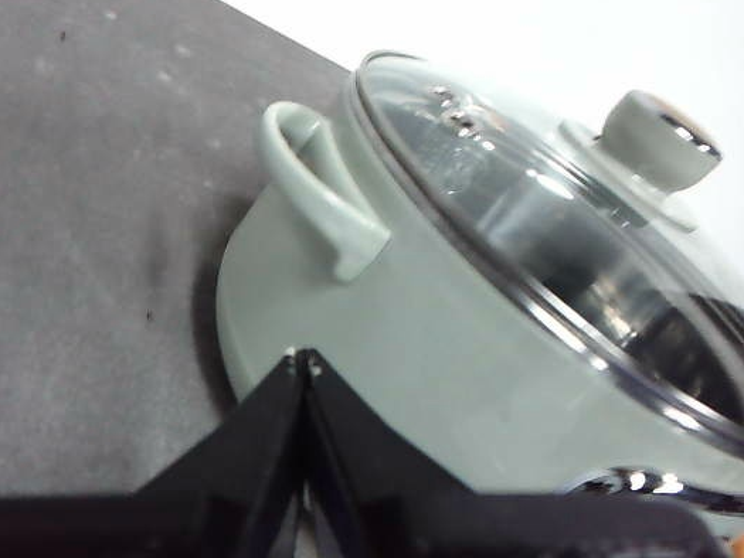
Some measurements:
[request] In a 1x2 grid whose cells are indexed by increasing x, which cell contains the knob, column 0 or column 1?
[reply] column 1
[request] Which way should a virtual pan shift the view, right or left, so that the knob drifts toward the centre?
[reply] right
